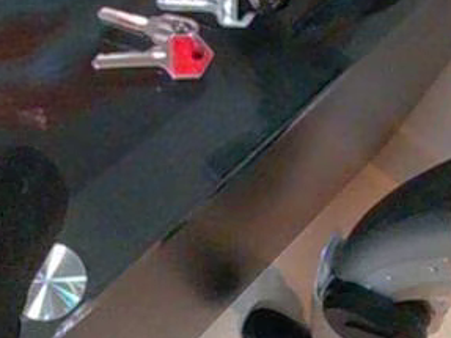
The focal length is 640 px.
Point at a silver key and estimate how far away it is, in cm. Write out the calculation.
Pixel: (220, 3)
Opposite edges: (157, 3), (258, 3)
Size in the image = 258 - 157 = 101 px
Real size ~ 4.5 cm
Distance from the camera = focal length * real size / size in the image = 640 * 4.5 / 101 = 28.5 cm
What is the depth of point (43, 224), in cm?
9.3
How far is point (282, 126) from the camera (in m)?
0.262
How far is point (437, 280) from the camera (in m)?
0.410
